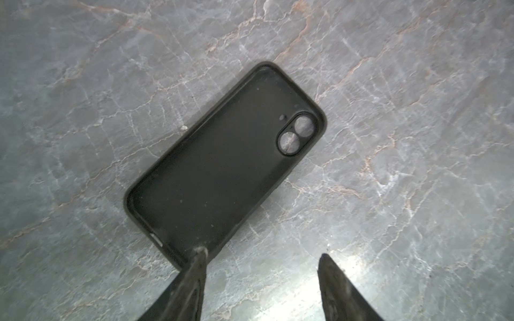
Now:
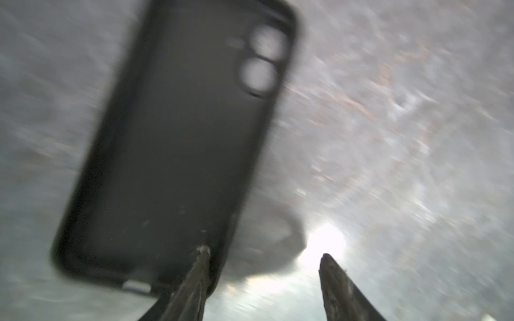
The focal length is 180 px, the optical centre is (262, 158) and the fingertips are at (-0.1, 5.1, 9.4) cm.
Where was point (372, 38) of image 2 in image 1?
[352, 142]
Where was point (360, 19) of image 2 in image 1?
[341, 131]
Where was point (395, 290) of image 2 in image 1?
out of view
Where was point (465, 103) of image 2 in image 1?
[434, 171]
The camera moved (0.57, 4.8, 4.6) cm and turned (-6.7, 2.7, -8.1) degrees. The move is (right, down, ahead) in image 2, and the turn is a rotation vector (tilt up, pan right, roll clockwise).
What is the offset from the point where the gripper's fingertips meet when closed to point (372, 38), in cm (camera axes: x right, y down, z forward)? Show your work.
Same point in image 1: (352, 142)
Lens distortion: small
With the camera's turn undone = (352, 142) rotated by (6.7, -2.7, 8.1) degrees = (346, 133)
Disparity in y = 133 - 38 = 95 px
Pixels from centre = 133 - 158 = -25 px
Depth = (focal length * move down - pixels from centre * move ahead) / disparity = (180 * 4.8 - (-25) * 4.6) / 95 = (864 - (-115)) / 95 = 979 / 95 = 10.3 cm
Right of the camera ~ 6.3 cm
Down from the camera ~ -6.4 cm
Offset = (right, down, depth) - fingertips = (6.3, -6.4, 10.3) - (-0.1, 5.1, 9.4) = (6.4, -11.5, 0.9) cm
Between the fingers? no
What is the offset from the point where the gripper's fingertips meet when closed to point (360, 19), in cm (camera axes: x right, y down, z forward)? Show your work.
Same point in image 1: (341, 131)
Lens distortion: small
With the camera's turn undone = (341, 131) rotated by (6.7, -2.7, 8.1) degrees = (337, 121)
Disparity in y = 121 - 19 = 102 px
Pixels from centre = 121 - 158 = -37 px
Depth = (focal length * move down - pixels from centre * move ahead) / disparity = (180 * 4.8 - (-37) * 4.6) / 102 = (864 - (-170.2)) / 102 = 1034.2 / 102 = 10.1 cm
Right of the camera ~ 5.5 cm
Down from the camera ~ -7.4 cm
Offset = (right, down, depth) - fingertips = (5.5, -7.4, 10.1) - (-0.1, 5.1, 9.4) = (5.6, -12.5, 0.7) cm
Between the fingers? no
